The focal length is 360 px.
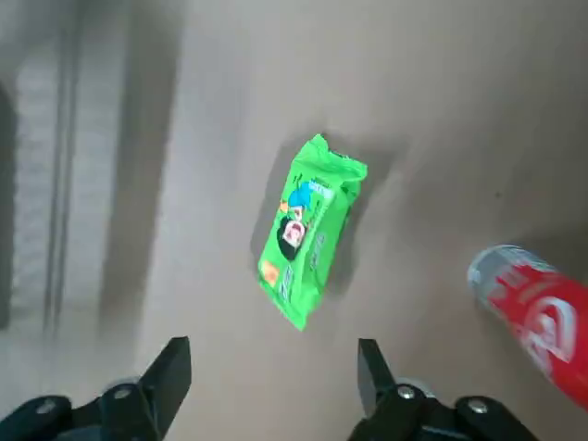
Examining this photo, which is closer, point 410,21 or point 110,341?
point 410,21

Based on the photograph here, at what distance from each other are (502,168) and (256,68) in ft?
0.627

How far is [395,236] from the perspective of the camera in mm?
275

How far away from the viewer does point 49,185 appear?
0.294m

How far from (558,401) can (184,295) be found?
1.064ft

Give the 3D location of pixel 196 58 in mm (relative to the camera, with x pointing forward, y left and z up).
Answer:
(260, 71, 117)

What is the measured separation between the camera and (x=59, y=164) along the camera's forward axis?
28.9cm

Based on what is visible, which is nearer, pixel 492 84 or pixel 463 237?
pixel 492 84

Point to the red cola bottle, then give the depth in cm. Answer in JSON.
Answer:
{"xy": [535, 318], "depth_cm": 20.0}

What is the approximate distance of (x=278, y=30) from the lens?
250mm

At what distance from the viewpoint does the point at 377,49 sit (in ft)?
0.807

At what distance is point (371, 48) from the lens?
0.808 feet

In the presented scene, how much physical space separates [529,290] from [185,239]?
0.805 feet

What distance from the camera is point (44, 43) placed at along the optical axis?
26.8cm

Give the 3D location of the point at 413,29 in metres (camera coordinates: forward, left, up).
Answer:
(0.241, -0.081, 0.129)

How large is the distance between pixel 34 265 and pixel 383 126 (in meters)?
0.316

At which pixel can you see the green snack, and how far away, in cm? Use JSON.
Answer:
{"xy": [309, 230], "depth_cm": 23.4}

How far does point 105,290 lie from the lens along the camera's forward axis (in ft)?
1.024

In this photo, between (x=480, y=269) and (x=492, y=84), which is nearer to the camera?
(x=492, y=84)
